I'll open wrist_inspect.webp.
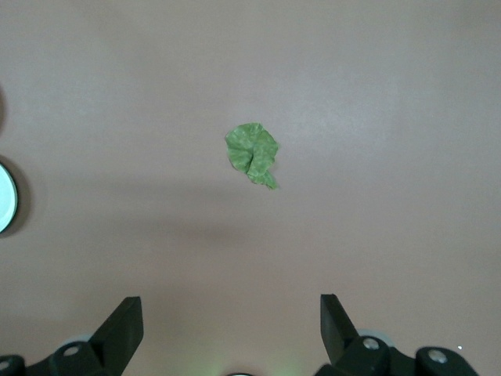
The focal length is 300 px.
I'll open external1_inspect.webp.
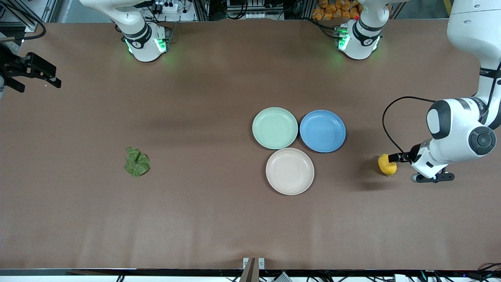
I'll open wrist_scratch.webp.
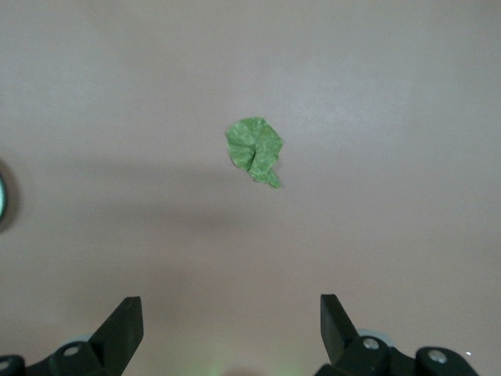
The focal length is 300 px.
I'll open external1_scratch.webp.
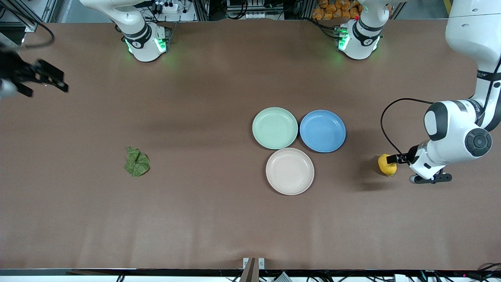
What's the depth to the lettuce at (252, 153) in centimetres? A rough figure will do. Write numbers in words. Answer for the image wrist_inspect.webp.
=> sixty-three centimetres
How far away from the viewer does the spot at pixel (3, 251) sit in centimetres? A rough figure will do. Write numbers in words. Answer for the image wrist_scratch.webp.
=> sixty-six centimetres
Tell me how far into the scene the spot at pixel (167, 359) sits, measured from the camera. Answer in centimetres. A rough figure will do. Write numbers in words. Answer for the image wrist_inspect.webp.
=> seventy-one centimetres
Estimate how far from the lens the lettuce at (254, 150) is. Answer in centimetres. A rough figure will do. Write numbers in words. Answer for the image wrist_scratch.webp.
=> fifty-nine centimetres
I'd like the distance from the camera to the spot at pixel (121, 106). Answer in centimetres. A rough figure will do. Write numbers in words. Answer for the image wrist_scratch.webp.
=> fifty-eight centimetres
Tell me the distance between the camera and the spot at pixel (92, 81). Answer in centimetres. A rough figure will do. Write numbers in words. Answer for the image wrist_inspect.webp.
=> sixty-two centimetres
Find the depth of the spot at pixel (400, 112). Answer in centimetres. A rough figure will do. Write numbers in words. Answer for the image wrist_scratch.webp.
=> fifty-six centimetres
